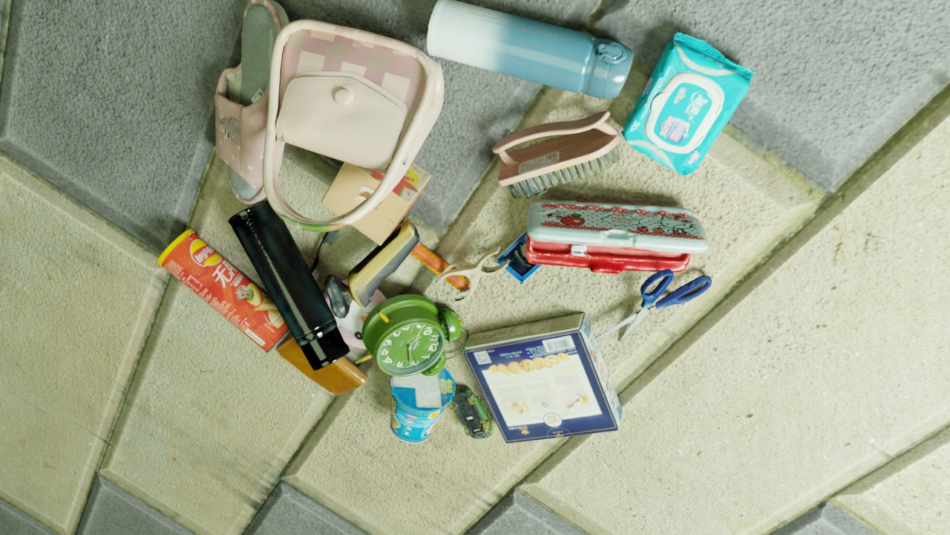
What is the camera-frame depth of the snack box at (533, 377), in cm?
98.1
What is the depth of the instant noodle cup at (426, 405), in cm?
104.7
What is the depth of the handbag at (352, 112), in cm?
77.5
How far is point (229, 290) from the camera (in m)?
1.004
